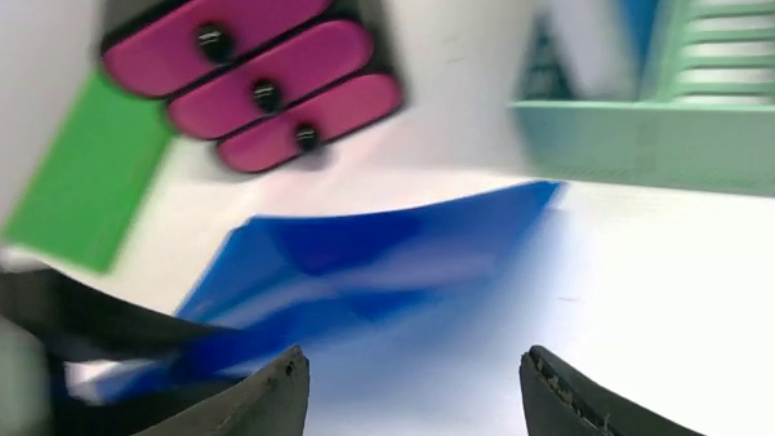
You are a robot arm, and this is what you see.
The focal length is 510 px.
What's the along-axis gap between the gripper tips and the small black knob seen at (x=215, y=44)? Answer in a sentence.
The along-axis distance from the fingertips to the small black knob seen at (x=215, y=44) works out to 268 mm.
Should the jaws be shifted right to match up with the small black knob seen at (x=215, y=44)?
No.
